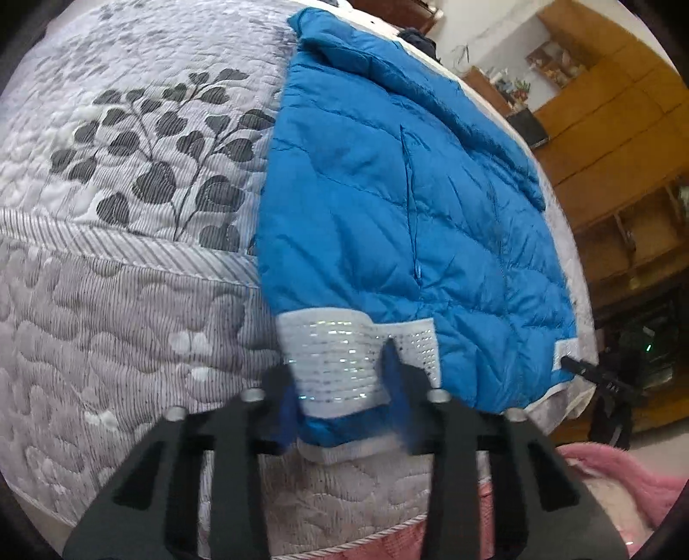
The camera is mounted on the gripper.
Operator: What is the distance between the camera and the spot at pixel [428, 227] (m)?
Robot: It's 0.158 m away.
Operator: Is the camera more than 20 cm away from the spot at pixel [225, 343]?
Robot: No.
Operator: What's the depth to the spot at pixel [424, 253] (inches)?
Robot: It's roughly 5.9 in from the lens.
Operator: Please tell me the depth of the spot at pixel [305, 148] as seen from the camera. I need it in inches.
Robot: Somewhere near 4.9 in.
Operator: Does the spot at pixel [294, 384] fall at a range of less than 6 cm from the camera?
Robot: No.
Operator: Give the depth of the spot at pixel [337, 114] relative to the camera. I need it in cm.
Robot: 14.5 cm.
